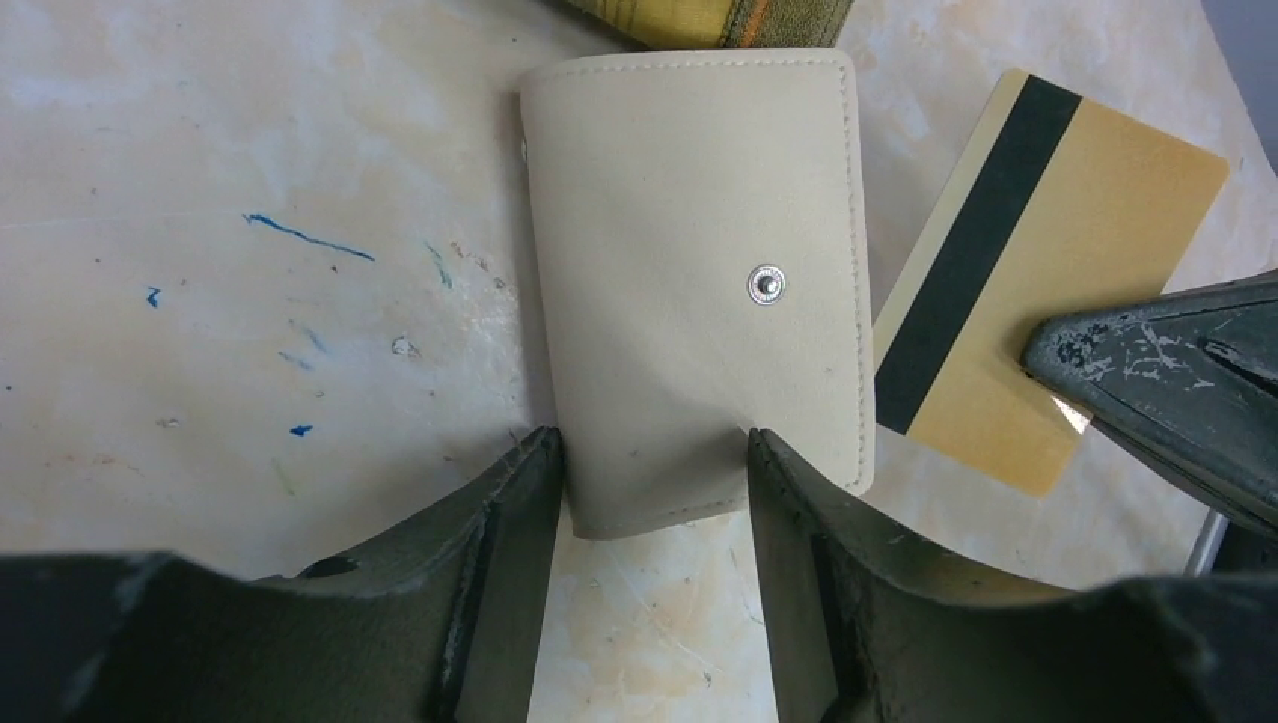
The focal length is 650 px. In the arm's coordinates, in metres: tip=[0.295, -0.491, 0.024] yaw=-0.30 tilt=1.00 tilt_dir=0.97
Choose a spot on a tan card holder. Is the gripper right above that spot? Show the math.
Tan card holder: pixel (694, 146)
Going straight down, the gripper lands at: (640, 444)
Offset right in the image ≈ 0.006 m
Offset up in the image ≈ 0.068 m
Image right, in the arm's axes = (cos(yaw), sin(yaw)) = (cos(-0.30), sin(-0.30)) = (0.955, -0.296)
Image up, in the arm's axes = (-sin(yaw), cos(yaw)) = (0.296, 0.955)
Move = offset right × image right + offset up × image up = 0.006 × (0.955, -0.296) + 0.068 × (0.296, 0.955) = (0.026, 0.063) m
Target = tip + move = (0.295, -0.491) + (0.026, 0.063) = (0.321, -0.428) m
Length of the move = √(0.026² + 0.063²) = 0.068 m
Lined up (within 0.02 m)? 0.068 ≥ 0.02, so no
